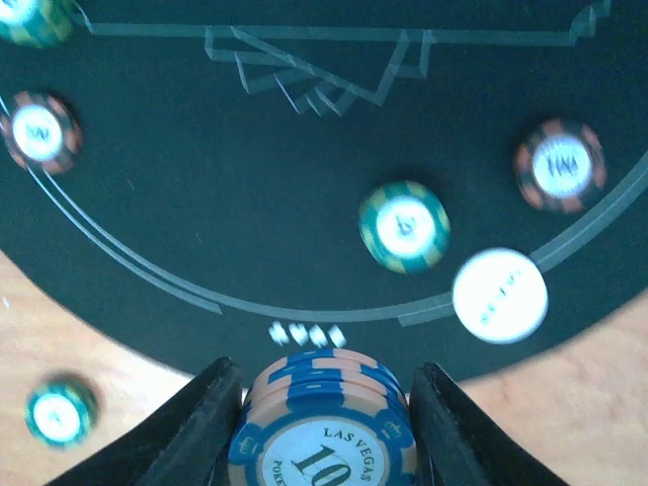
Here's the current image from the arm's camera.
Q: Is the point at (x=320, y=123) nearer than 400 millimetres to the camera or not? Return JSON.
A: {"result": true}
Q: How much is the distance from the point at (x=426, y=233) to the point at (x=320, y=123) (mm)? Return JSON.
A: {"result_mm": 79}
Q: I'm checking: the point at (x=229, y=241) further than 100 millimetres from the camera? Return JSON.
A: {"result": true}
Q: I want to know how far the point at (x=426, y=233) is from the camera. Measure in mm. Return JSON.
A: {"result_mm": 189}
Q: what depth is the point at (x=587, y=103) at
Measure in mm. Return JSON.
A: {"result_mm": 196}
